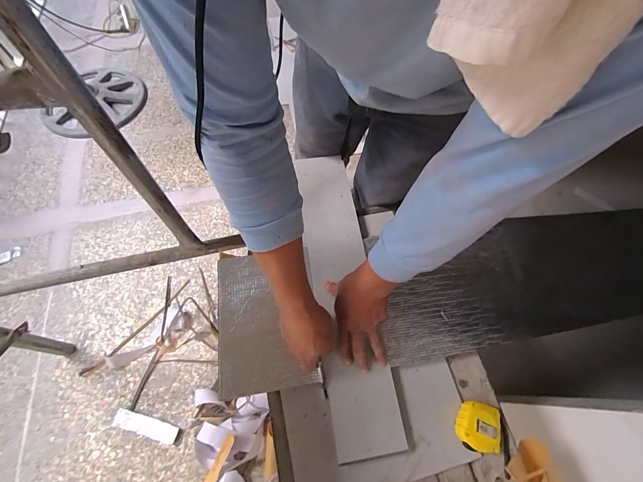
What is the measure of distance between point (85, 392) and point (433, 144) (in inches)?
48.11

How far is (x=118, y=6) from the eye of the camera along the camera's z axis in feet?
5.644

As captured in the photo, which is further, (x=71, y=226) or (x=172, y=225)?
(x=71, y=226)

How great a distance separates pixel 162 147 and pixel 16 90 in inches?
46.13

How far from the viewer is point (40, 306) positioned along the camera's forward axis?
1.053 metres

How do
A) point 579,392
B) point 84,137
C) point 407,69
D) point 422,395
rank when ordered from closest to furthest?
point 407,69
point 422,395
point 579,392
point 84,137

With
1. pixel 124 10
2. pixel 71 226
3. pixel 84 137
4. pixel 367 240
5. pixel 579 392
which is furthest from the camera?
pixel 124 10

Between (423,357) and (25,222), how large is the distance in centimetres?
154.0

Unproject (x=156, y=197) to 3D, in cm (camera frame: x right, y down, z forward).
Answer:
(-26.2, -7.0, 47.3)

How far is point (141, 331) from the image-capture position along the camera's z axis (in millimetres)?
1015

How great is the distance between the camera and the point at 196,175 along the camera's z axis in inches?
51.22

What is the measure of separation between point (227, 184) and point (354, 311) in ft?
0.925

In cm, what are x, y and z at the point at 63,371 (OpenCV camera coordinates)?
(-83.0, 42.1, 95.9)

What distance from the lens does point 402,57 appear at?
0.276 m

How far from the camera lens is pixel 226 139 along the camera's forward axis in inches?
11.81

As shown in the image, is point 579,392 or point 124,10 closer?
point 579,392

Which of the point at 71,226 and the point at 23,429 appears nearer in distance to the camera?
the point at 23,429

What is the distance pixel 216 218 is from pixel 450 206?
108.7 cm

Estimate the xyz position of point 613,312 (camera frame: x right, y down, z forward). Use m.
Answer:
(0.623, 0.152, 0.635)

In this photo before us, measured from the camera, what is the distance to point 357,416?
19.33 inches

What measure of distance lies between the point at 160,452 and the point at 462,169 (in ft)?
3.631

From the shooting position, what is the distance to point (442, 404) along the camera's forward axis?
1.717 ft

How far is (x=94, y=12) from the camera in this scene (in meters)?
1.841
